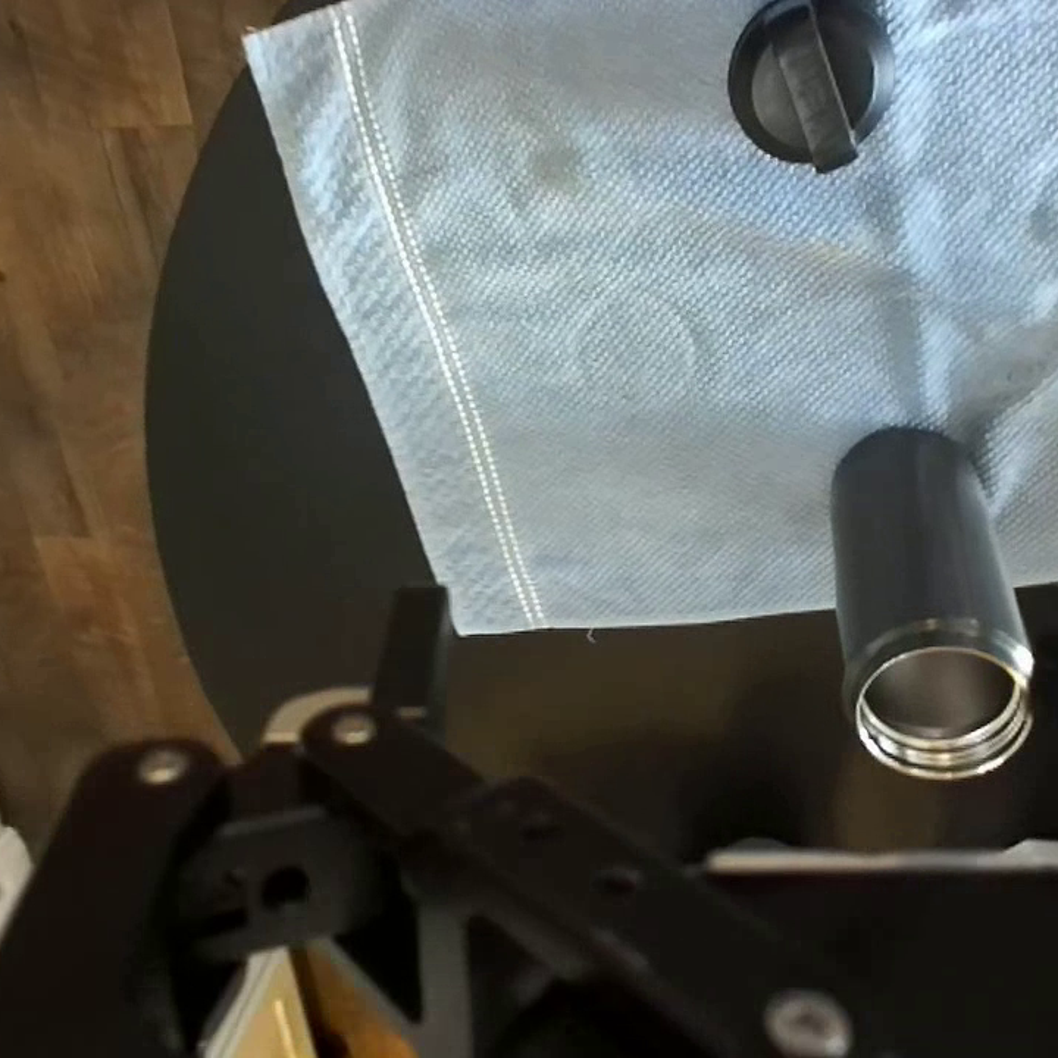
Query: Confirm or deny: the bottle seen at [908, 535] is wider than 200 millimeters. Write 1 for yes and 0 for no.
Result: 0
Query: The lid seen at [830, 88] — depth, in millimeters?
Result: 471
Query: Find the depth of the bottle seen at [908, 535]. In millimeters, please.
Result: 537
